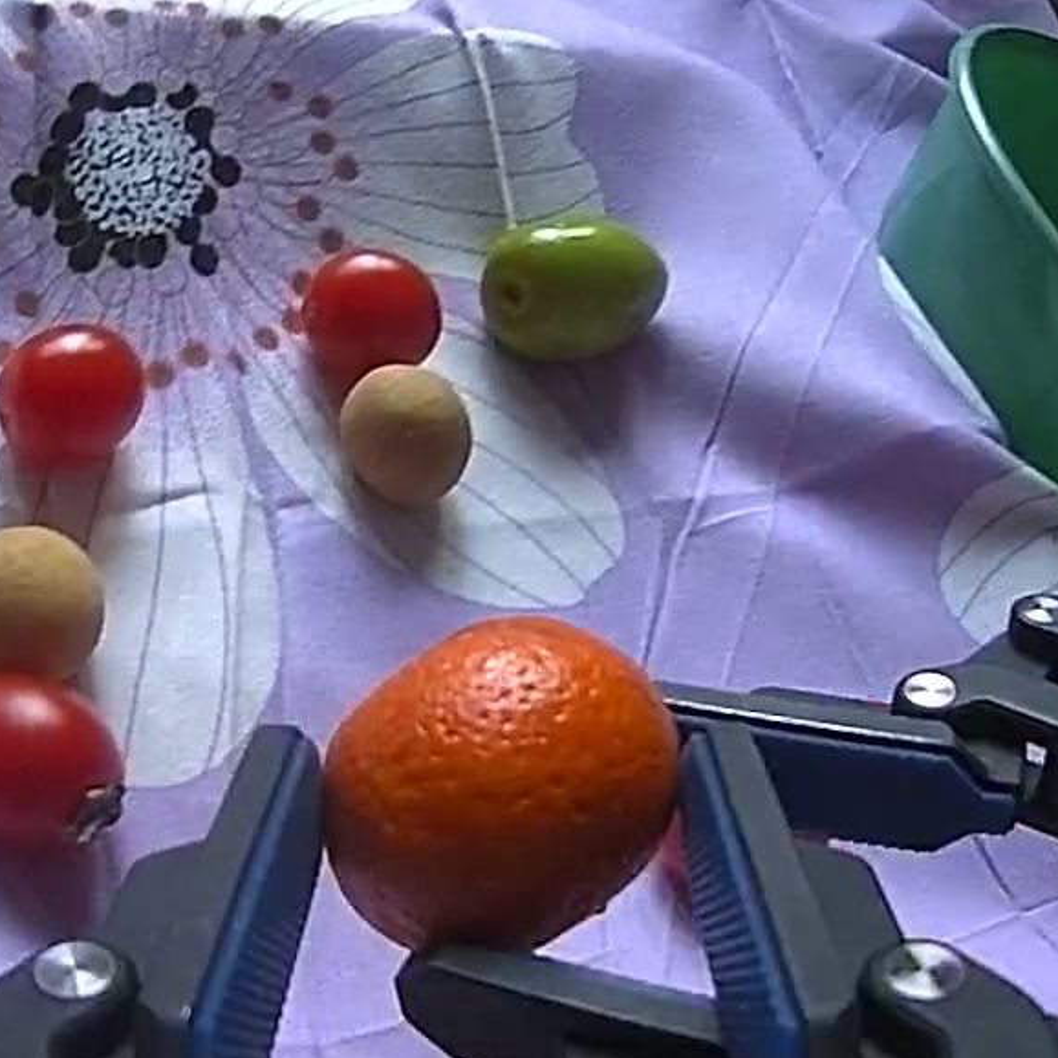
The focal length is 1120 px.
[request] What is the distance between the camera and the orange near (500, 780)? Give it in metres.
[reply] 0.106 m
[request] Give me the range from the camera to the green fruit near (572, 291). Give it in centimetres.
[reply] 24.1 cm
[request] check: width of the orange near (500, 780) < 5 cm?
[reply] yes
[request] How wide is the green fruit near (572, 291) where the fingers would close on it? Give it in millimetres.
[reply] 42 mm
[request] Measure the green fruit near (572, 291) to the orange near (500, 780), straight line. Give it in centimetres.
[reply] 15.2 cm
